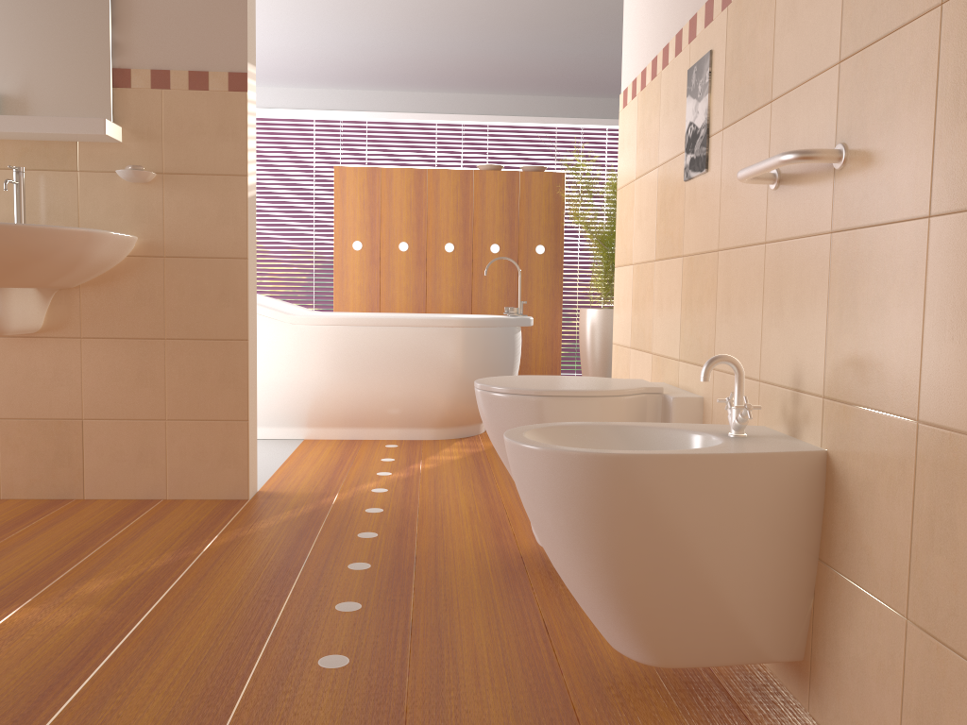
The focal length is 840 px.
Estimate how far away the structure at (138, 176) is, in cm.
265.0
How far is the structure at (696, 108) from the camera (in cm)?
202.8
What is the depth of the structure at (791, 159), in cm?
144.1
